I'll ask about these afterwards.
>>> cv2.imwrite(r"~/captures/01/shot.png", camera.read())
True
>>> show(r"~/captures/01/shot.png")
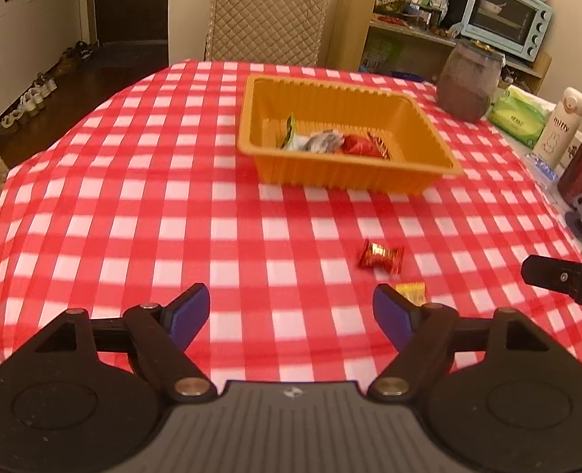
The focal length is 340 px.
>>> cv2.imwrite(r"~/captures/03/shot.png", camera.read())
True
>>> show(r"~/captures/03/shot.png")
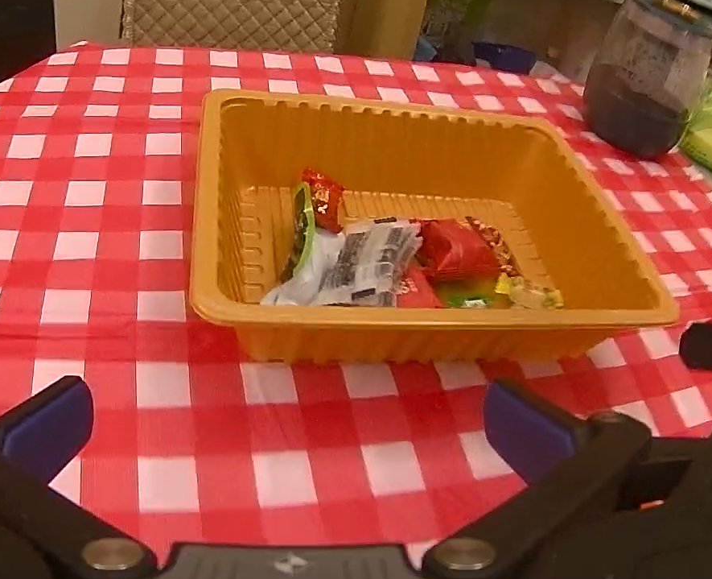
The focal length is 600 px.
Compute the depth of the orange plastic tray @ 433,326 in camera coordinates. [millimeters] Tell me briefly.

275 mm.

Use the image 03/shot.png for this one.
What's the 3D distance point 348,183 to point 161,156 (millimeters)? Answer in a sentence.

I get 142 mm.

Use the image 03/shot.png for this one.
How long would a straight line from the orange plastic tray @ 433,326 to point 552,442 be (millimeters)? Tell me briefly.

Straight line: 167 mm.

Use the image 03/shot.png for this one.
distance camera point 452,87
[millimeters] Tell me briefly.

615 mm or so.

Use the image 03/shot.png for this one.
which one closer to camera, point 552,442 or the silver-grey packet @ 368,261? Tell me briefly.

Point 552,442.

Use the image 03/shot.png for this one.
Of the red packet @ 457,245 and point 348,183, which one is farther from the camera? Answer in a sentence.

My answer is point 348,183.

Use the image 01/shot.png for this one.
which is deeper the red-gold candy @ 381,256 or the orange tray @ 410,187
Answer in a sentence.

It's the orange tray.

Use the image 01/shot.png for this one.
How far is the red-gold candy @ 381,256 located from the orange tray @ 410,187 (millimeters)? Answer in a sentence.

I get 129 mm.

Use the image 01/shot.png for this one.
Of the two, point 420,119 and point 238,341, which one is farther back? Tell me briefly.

Point 420,119, by depth.

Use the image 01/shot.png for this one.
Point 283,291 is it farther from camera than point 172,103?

no

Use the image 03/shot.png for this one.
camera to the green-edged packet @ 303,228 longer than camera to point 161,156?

no

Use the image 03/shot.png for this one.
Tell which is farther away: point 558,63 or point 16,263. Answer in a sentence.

Point 558,63 is deeper.

